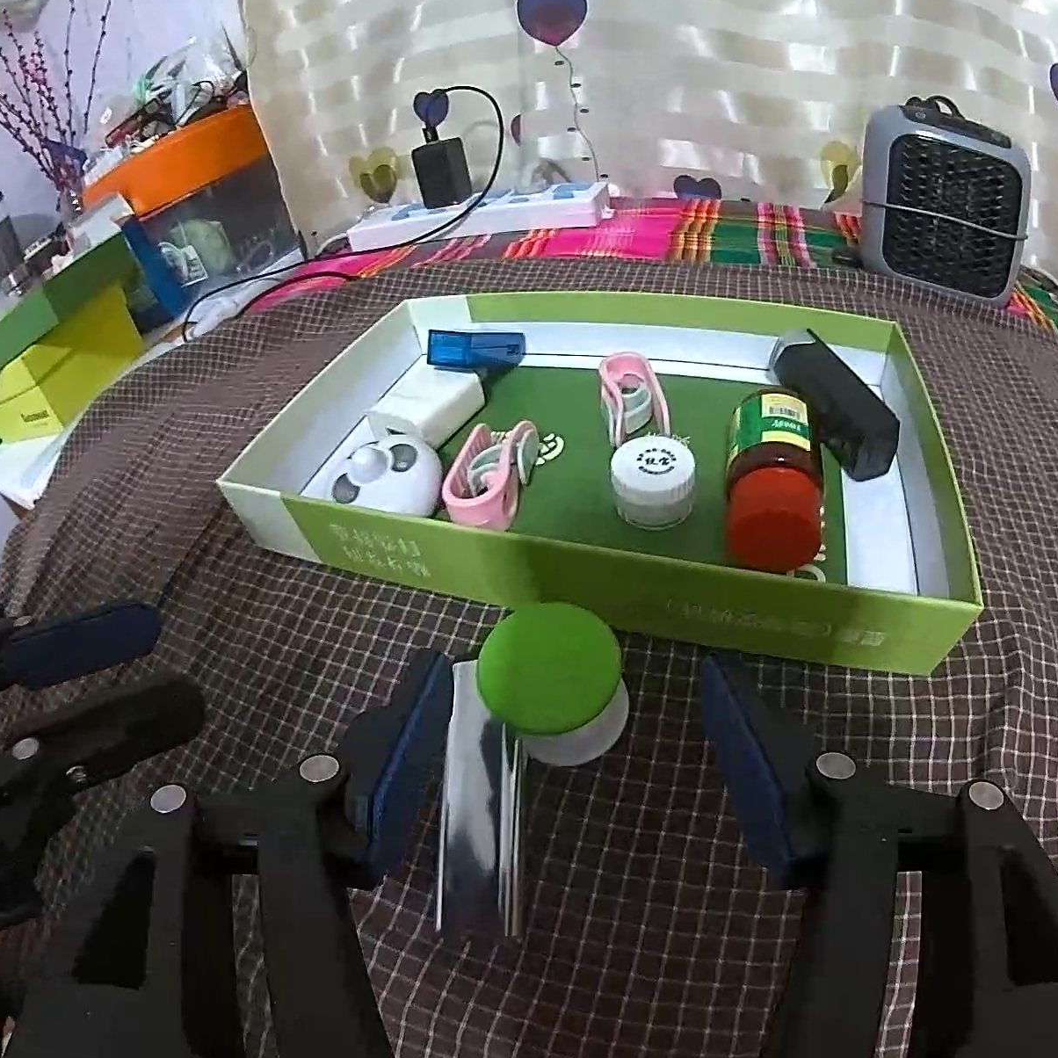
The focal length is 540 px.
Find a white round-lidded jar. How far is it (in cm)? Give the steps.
Location: (652, 472)
Edge pixels: (648, 434), (660, 529)
Size in pixels = √((660 - 648)² + (529 - 434)²) = 96 px
Physical size ≈ 3.1 cm
Distance = focal length · physical size / size in pixels = 540 · 3.1 / 96 = 17.4 cm
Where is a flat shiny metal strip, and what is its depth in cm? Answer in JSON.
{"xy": [479, 823], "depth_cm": 11.2}
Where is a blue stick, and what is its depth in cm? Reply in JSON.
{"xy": [479, 349], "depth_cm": 21.7}
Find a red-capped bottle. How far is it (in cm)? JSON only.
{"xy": [778, 481], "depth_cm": 14.1}
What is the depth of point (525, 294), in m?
0.23
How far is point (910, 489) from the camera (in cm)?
16.2
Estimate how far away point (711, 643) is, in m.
0.14
